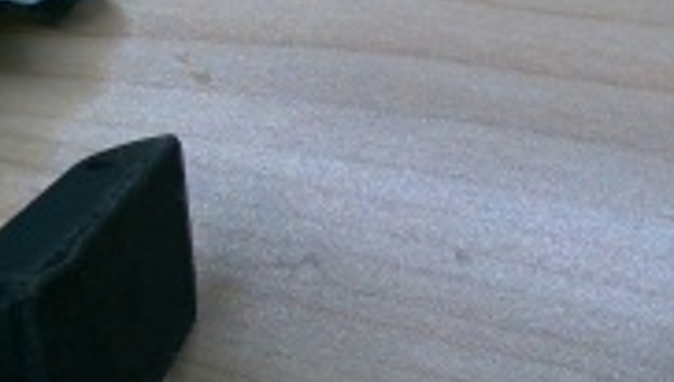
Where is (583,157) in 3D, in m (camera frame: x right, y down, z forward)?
(0.034, -0.005, 0.108)

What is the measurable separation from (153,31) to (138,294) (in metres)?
0.057

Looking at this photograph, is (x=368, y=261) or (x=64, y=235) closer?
(x=64, y=235)

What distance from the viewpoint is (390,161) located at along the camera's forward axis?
0.111m

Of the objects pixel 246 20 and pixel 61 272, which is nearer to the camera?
pixel 61 272

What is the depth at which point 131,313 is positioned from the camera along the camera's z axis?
0.256 ft

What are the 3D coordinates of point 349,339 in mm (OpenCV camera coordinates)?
(2, 18, 101)

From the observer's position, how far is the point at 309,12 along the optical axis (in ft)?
0.404

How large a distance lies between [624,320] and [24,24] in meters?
0.097

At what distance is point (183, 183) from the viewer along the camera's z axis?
90 millimetres

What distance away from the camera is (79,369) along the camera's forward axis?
0.069 meters

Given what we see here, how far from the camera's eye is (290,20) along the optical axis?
12.3 cm

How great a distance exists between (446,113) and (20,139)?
6.0cm

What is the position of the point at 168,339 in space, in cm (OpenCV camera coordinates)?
(-1.8, 1.6, 9.0)

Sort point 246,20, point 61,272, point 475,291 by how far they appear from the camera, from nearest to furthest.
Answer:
point 61,272, point 475,291, point 246,20

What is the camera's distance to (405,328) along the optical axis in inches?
3.96

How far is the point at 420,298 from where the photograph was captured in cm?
10.2

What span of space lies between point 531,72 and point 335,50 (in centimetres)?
2.9

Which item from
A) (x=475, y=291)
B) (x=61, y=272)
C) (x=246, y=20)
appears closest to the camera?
(x=61, y=272)

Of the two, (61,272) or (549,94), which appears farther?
(549,94)

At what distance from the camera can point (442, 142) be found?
111 mm
